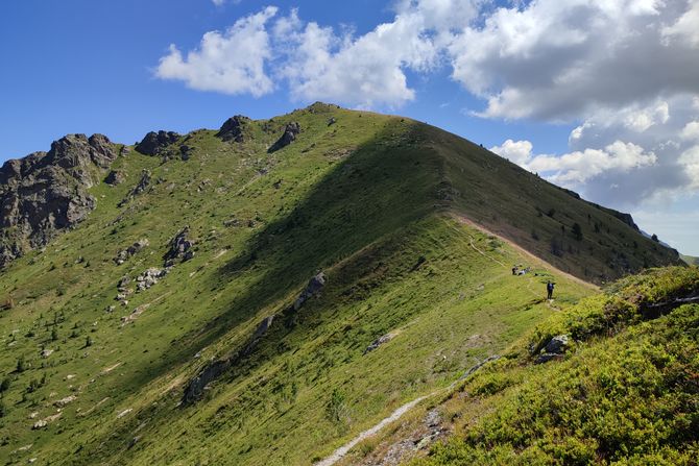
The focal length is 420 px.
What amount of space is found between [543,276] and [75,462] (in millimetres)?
75751

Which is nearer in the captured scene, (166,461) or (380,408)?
(380,408)

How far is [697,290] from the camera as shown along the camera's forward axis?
1478 centimetres

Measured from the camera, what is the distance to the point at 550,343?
17.9 m

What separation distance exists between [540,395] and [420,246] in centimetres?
4720

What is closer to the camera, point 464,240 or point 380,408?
point 380,408

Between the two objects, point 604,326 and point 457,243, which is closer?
point 604,326

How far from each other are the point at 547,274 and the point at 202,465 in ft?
131

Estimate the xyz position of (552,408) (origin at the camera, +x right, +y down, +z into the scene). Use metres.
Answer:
(6.53, 5.64, 13.51)

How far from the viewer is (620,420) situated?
11562mm

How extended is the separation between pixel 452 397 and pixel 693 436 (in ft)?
33.7

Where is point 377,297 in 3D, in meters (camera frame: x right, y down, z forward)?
(3.67, 8.60, 55.78)

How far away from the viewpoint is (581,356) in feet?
50.4

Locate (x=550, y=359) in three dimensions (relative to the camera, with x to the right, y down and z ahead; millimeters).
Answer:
(8290, 5211, 17328)

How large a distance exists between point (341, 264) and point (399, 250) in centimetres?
1027

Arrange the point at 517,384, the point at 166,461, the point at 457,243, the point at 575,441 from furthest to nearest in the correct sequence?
1. the point at 457,243
2. the point at 166,461
3. the point at 517,384
4. the point at 575,441

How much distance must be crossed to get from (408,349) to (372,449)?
693 inches

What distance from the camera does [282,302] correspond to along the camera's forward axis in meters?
72.6

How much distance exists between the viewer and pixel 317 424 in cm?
3294

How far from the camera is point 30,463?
246ft

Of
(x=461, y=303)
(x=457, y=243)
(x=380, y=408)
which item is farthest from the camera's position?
(x=457, y=243)

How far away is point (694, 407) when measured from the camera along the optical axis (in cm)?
1065

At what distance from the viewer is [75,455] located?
69.2m
